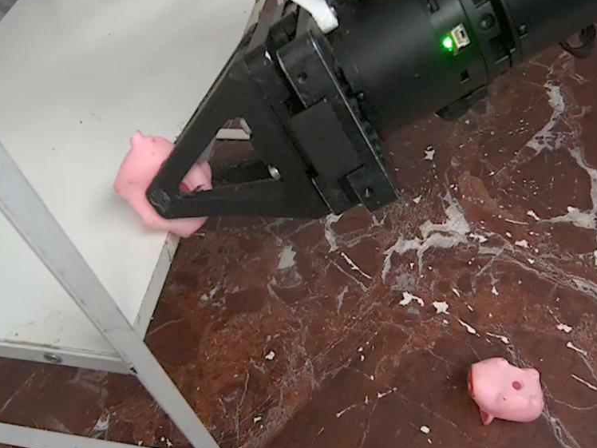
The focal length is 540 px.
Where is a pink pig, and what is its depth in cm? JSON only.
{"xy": [504, 389], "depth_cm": 32.1}
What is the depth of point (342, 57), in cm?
19.6
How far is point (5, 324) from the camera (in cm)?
23.6
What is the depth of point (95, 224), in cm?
26.4
